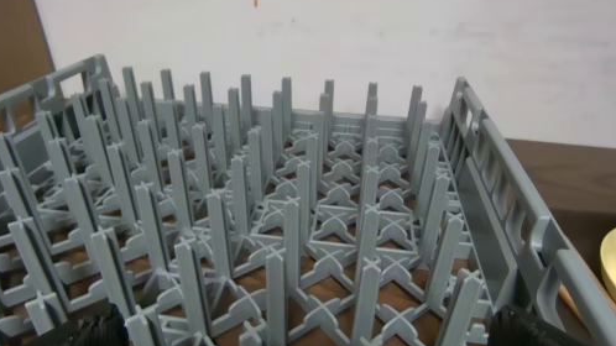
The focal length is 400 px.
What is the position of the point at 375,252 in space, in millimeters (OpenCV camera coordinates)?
(56, 67, 333)

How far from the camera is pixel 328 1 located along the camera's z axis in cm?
54.1

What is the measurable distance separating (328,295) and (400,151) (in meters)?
0.257

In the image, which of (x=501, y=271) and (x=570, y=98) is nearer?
(x=501, y=271)

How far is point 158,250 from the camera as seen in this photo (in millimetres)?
302

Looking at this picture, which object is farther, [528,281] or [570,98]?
[570,98]

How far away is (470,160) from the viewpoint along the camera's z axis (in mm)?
397

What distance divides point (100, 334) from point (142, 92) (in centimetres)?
49.9

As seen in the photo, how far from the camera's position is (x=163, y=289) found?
29.9cm

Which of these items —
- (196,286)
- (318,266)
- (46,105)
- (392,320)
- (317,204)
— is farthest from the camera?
(46,105)

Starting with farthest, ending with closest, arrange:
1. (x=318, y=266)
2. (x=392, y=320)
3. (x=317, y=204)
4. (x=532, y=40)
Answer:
1. (x=532, y=40)
2. (x=317, y=204)
3. (x=318, y=266)
4. (x=392, y=320)

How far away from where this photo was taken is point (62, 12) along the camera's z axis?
61.0 centimetres

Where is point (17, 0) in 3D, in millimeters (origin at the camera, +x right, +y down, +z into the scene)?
(-417, -248, 576)

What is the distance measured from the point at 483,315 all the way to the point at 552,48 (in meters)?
0.399

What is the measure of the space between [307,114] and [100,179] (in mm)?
271

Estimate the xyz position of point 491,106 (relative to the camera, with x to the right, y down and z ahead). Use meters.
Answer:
(0.259, -0.093, 0.570)

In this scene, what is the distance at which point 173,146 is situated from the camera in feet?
1.621

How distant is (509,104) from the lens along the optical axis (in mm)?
564

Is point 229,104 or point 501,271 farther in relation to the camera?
point 229,104

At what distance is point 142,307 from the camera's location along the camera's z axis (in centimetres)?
28.8

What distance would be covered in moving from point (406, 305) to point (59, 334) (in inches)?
10.38

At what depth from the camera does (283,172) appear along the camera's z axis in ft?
1.478

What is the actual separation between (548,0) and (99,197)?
566 mm
